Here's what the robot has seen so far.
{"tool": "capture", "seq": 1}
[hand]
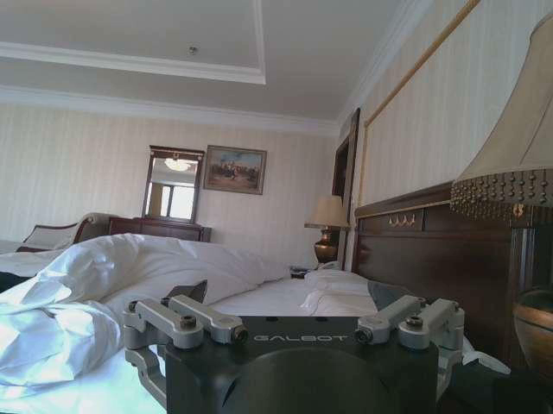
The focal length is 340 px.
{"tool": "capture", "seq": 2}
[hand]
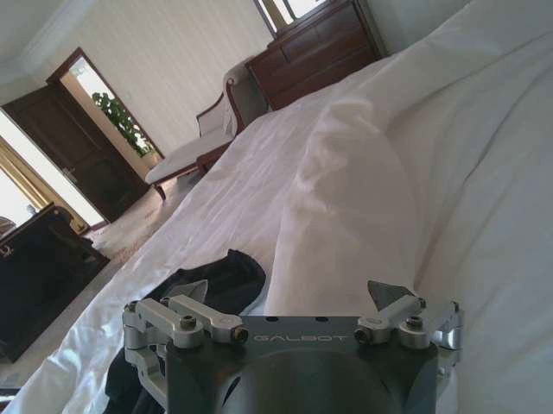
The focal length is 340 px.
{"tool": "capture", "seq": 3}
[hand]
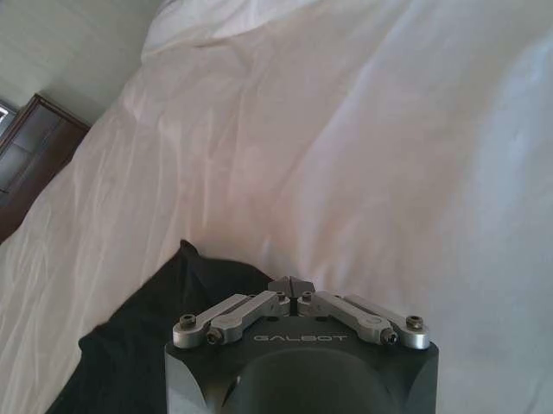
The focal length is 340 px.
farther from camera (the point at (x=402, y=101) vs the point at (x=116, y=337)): the point at (x=116, y=337)
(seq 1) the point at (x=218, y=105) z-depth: 4.37 metres
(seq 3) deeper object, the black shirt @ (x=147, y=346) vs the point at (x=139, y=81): the point at (x=139, y=81)
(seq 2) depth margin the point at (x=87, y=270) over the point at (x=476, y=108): 3.01 metres
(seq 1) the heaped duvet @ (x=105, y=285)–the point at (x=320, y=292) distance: 0.89 metres
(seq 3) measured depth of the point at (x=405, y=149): 0.25 metres
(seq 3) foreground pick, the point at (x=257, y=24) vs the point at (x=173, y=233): the point at (x=173, y=233)
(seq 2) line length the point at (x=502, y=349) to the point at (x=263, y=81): 3.33 metres
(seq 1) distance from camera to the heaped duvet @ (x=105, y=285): 0.95 metres
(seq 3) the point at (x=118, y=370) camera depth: 0.34 metres
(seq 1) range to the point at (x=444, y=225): 1.34 metres
